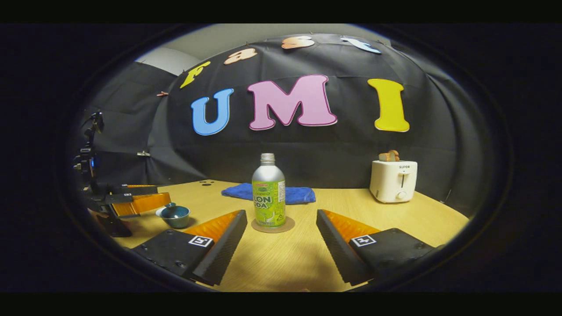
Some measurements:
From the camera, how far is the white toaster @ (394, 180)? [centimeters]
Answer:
about 32.4cm
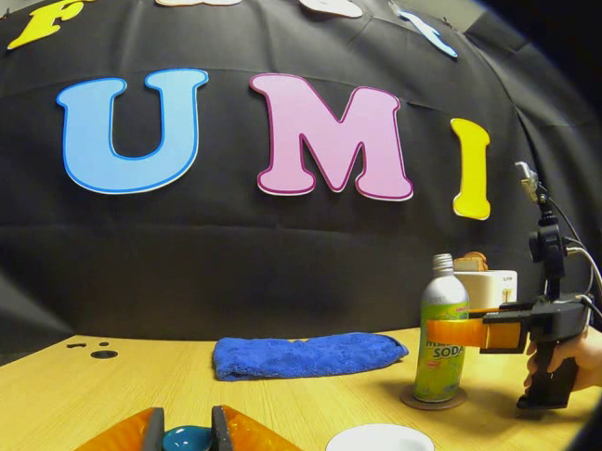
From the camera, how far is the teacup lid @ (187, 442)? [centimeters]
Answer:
about 8.6cm
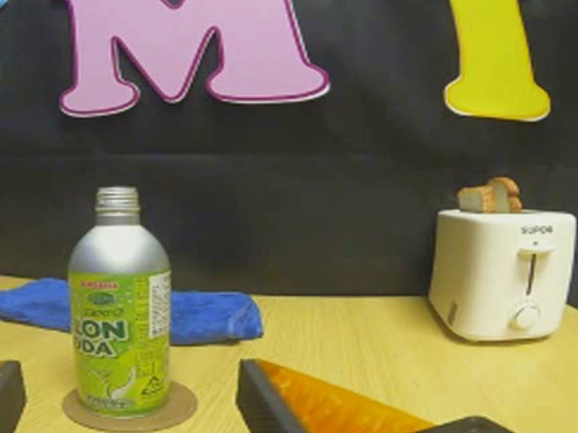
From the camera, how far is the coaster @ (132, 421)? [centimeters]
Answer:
about 25.0cm
